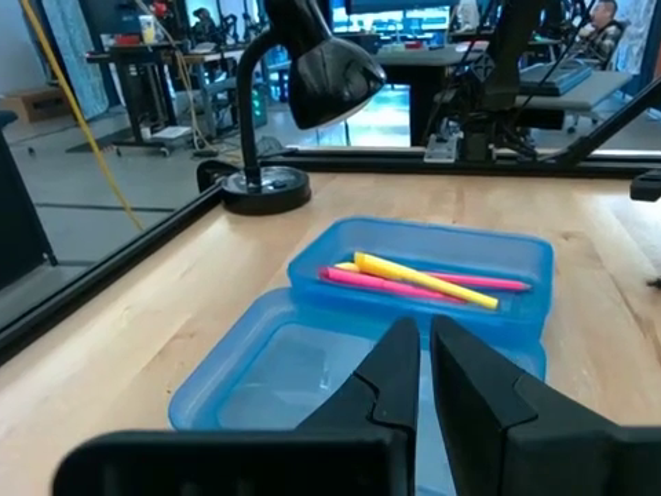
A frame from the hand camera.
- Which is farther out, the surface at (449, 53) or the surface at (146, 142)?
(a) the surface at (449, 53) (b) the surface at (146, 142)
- b
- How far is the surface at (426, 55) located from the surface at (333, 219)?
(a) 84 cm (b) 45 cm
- a
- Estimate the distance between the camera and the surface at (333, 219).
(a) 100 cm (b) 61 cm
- b
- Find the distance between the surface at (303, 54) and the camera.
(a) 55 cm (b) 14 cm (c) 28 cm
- a
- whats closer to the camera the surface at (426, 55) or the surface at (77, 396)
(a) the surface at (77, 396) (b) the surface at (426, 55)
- a
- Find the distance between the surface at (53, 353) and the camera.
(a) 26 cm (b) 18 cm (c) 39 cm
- c
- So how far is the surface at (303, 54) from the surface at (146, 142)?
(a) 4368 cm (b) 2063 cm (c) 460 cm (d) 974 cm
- c
